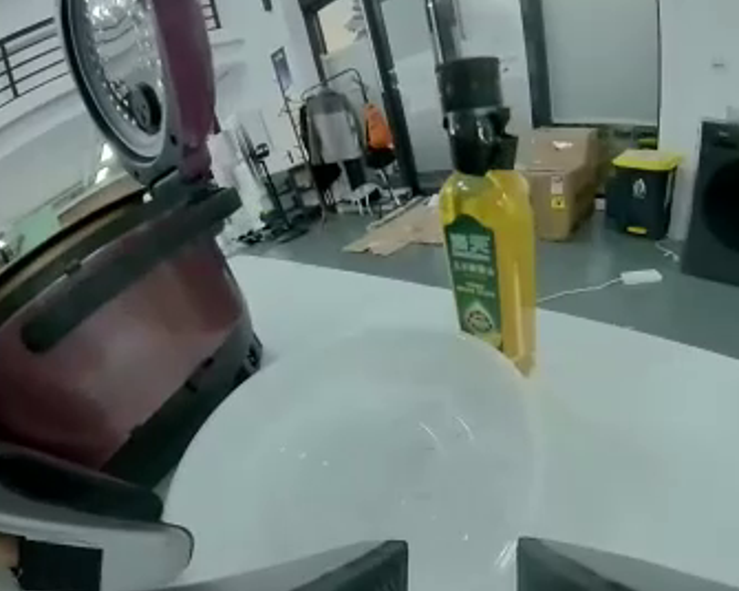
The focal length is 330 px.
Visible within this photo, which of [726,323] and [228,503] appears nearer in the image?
[228,503]

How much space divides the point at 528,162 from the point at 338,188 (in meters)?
2.405

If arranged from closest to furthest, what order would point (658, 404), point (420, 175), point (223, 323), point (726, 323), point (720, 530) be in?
point (720, 530) → point (658, 404) → point (223, 323) → point (726, 323) → point (420, 175)

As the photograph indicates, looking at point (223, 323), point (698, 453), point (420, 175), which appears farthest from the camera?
point (420, 175)

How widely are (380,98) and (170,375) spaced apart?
3831 millimetres

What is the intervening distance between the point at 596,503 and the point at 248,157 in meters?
4.643

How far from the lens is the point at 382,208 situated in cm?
369.9

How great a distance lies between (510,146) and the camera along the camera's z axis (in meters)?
0.160

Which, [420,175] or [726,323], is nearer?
[726,323]

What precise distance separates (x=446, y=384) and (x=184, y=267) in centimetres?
20.2

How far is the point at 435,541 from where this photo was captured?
0.448 ft

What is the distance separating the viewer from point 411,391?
0.729ft

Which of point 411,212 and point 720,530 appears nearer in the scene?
point 720,530

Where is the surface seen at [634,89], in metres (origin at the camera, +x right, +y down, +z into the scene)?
(1.765, -1.649, 1.854)

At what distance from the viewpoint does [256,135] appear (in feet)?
14.072

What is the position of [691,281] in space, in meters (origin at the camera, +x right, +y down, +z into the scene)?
(1.676, -0.178, 1.283)

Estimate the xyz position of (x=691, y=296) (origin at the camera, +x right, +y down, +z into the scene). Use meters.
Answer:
(1.571, -0.086, 1.193)

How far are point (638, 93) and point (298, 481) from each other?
9.904 ft

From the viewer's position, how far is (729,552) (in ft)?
0.215

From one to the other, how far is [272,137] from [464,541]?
474.6cm

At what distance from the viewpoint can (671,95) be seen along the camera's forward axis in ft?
4.978

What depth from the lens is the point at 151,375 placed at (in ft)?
0.697

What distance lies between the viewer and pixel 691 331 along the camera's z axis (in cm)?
102.6
